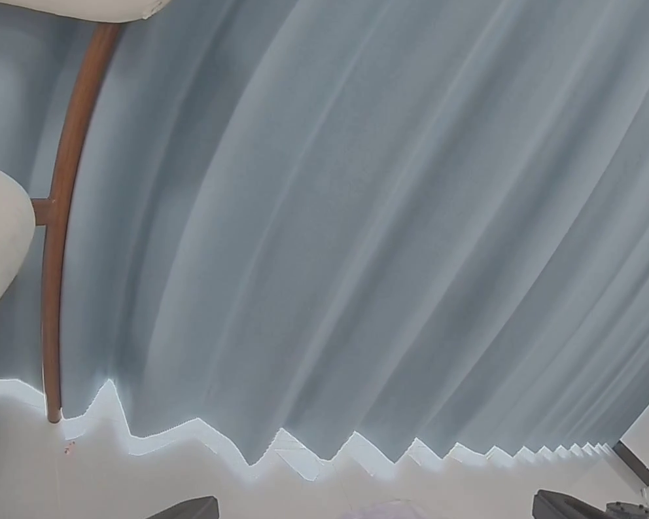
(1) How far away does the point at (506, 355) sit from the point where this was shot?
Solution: Around 73.9 centimeters.
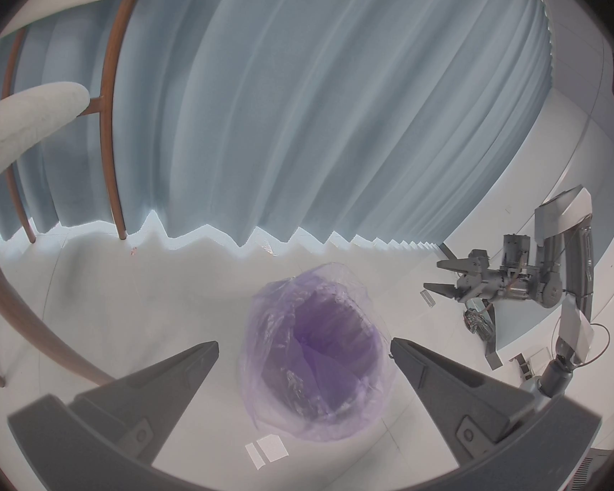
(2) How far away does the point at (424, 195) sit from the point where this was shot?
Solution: Around 94.9 centimeters.
